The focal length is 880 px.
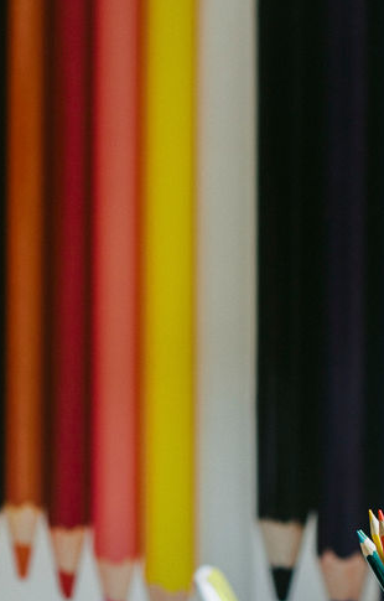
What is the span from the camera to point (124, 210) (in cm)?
257

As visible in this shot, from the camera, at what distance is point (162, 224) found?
2.52 meters

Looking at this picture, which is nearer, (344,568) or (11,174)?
(344,568)

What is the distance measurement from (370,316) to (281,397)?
0.30 meters

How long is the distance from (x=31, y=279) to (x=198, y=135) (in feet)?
2.12

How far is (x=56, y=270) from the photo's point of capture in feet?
8.64

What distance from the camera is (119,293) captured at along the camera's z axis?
254 centimetres

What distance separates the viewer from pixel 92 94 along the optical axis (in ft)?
8.76

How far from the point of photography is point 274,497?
2241mm

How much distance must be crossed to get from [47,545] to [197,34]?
5.01 feet

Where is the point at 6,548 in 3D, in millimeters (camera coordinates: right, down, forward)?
(-571, 759, 2612)

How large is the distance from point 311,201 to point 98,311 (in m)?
0.69

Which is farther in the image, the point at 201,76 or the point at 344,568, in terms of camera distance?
the point at 201,76

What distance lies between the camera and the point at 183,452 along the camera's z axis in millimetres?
2403

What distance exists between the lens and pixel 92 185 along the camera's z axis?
8.61ft

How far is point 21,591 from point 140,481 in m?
0.54

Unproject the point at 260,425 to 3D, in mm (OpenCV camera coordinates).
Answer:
(180, 326, 2266)

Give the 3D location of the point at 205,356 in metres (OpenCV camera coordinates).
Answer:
(0.04, 0.16, 2.43)

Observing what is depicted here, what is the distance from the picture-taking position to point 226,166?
249 cm

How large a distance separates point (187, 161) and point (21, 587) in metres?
1.35

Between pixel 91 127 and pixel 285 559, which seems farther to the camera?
pixel 91 127
